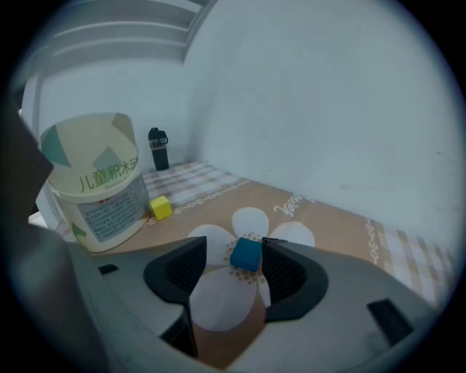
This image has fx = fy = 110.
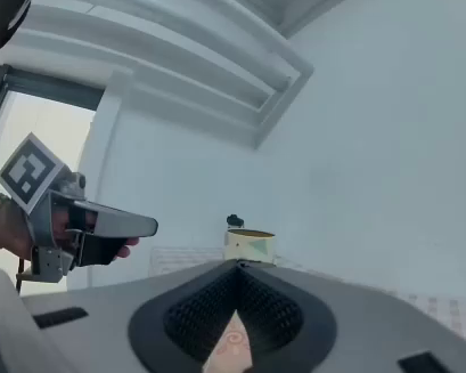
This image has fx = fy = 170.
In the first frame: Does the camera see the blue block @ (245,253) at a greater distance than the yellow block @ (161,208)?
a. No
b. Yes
a.
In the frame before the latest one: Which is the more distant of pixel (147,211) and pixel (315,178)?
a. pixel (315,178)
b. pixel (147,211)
a.
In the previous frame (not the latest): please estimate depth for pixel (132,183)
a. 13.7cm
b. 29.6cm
a.
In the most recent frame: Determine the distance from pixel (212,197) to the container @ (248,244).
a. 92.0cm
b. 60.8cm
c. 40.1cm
b.
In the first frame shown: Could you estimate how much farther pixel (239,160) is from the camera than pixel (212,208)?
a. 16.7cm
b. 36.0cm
a.
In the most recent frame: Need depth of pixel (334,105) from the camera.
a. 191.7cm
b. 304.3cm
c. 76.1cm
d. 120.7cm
c.
